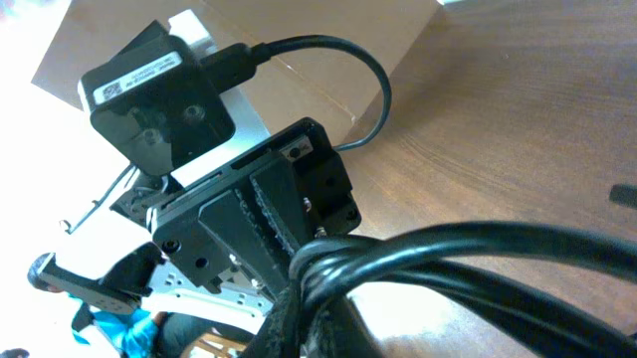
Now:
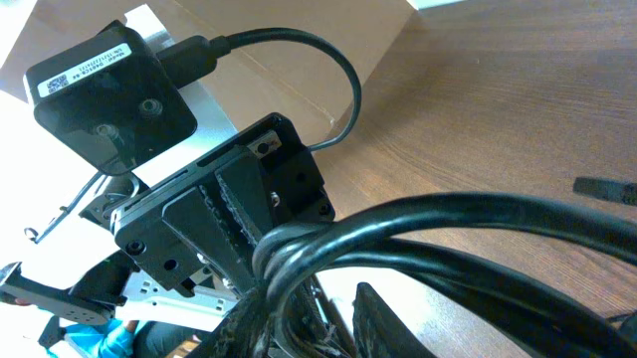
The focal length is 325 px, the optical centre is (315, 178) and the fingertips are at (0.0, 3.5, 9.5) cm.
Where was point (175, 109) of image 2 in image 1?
[216, 115]
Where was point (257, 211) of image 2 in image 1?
[291, 217]
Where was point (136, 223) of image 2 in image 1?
[173, 222]
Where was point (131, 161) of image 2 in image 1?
[172, 163]
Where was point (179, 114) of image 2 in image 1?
[219, 120]
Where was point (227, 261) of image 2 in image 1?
[260, 264]
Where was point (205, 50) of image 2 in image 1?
[246, 57]
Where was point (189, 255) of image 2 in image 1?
[220, 254]
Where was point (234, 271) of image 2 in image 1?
[267, 275]
